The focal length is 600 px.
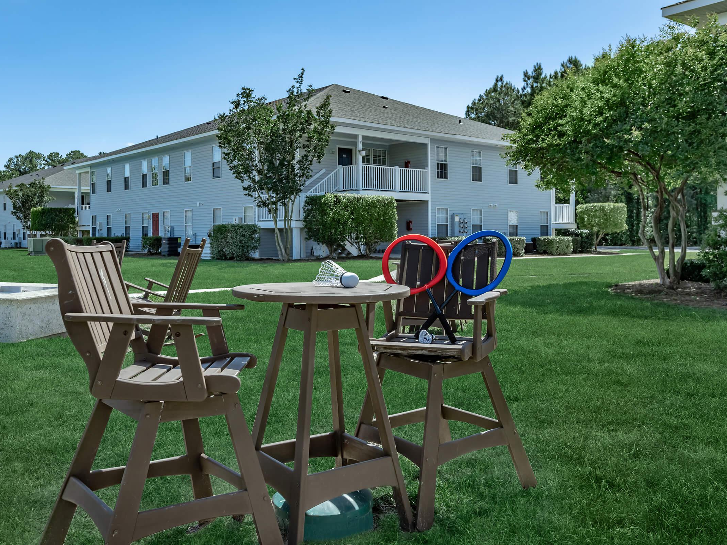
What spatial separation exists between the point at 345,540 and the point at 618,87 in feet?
34.5

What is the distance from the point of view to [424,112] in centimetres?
2852

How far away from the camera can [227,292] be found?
11041 millimetres

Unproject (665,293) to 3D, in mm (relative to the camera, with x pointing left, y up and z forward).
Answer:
(-5357, -378, 10911)

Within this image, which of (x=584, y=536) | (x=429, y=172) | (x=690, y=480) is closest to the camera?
(x=584, y=536)

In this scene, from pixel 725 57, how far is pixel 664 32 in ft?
5.26

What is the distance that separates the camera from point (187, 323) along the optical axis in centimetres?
216

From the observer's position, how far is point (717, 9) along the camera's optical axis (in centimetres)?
1556

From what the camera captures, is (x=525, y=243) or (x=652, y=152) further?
(x=525, y=243)

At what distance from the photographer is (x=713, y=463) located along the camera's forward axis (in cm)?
333

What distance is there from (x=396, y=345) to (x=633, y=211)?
39286 millimetres

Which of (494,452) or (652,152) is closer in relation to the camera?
(494,452)

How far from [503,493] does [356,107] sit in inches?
903

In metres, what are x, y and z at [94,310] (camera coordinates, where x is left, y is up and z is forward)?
(1.13, -0.16, 2.51)

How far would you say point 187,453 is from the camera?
2811 mm

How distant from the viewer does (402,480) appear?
2.74 meters

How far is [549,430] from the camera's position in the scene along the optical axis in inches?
155

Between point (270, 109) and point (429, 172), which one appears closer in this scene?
point (270, 109)

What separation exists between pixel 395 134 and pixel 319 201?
526cm

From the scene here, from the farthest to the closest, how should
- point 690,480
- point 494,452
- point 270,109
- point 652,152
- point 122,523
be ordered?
point 270,109, point 652,152, point 494,452, point 690,480, point 122,523

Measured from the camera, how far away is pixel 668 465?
332 cm

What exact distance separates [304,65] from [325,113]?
172 centimetres

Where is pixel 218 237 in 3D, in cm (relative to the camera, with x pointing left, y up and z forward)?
(541, 132, 2241)
